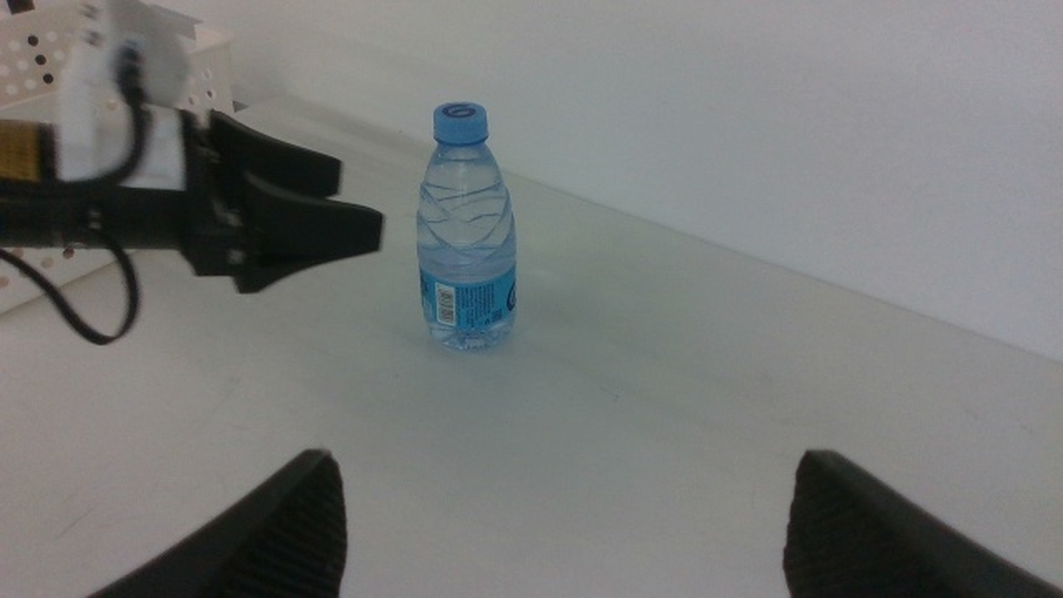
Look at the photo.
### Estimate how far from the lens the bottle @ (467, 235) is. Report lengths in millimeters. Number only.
459

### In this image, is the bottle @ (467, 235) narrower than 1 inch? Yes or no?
no

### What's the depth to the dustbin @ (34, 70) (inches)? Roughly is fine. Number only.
25

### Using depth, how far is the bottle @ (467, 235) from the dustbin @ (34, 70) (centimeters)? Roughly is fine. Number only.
45

